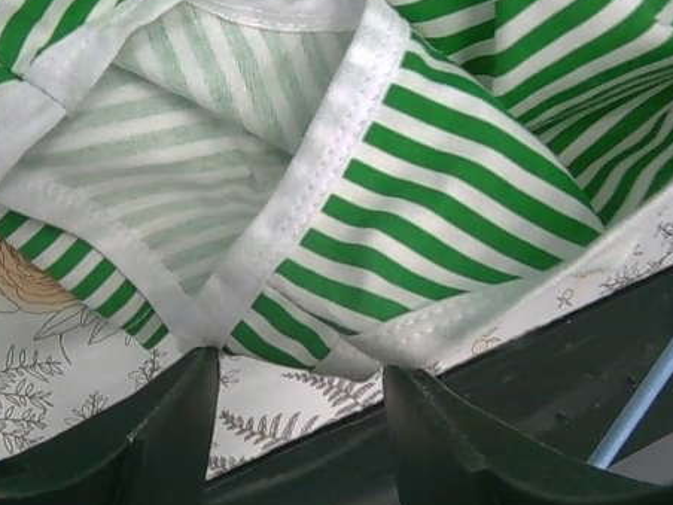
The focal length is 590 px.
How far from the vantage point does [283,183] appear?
0.437 feet

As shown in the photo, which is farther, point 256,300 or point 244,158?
point 244,158

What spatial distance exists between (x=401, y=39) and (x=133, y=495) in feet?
0.354

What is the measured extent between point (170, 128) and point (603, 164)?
0.116 m

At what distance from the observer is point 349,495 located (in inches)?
10.64

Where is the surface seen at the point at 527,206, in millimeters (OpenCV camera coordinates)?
(43, -10, 135)

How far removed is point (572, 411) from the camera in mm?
320

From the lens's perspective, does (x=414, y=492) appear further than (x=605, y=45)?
No

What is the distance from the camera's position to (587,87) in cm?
15.3

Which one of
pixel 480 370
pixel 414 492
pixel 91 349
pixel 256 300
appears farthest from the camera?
pixel 480 370

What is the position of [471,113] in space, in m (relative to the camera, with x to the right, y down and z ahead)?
(0.030, -0.031, 0.134)

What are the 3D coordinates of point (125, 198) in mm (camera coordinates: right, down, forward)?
(-59, -15, 162)

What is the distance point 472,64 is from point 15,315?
156 millimetres

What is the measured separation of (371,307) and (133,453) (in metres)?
0.069

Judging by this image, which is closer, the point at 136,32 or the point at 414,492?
the point at 414,492

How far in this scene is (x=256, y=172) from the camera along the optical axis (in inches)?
6.66

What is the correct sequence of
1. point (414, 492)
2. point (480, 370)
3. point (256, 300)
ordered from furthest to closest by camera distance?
point (480, 370)
point (256, 300)
point (414, 492)

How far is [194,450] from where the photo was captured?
11.5cm

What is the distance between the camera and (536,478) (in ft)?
0.229

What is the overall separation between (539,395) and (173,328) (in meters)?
0.217

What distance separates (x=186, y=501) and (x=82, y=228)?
3.38 inches

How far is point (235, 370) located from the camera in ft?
0.729

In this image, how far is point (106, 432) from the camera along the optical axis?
0.086 m
